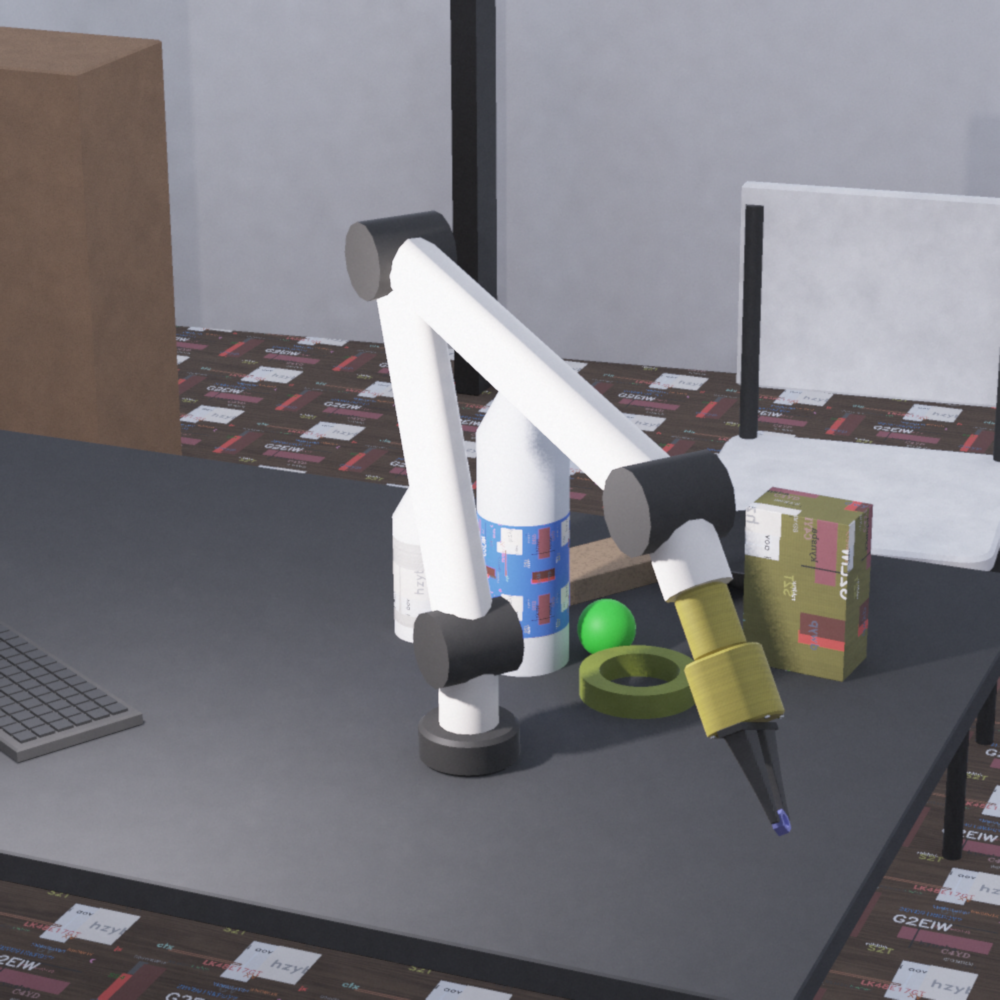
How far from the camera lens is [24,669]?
105.12 inches

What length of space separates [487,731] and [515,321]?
396 mm

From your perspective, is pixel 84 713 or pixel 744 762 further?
pixel 84 713

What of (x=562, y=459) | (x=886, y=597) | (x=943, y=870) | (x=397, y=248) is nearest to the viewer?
(x=397, y=248)

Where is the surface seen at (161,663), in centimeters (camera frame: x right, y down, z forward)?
(-32.8, 15.8, 272.2)

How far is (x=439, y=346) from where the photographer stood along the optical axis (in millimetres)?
2459

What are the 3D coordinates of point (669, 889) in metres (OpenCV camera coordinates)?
(0.139, 0.319, 2.301)

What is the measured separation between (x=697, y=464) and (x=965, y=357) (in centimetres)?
206.0

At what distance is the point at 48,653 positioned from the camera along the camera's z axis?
2.71 m

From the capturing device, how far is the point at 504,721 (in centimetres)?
251.8

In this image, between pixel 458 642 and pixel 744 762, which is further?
pixel 458 642

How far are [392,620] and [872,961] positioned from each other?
1165 millimetres

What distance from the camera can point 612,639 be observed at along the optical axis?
2699 millimetres

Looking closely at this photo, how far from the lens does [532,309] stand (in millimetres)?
6034

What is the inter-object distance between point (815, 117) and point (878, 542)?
2062 mm

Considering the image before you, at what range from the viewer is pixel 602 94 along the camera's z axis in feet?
19.10

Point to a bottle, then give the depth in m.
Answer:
(526, 530), 2.636 m

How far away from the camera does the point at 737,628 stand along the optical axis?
209.3 cm
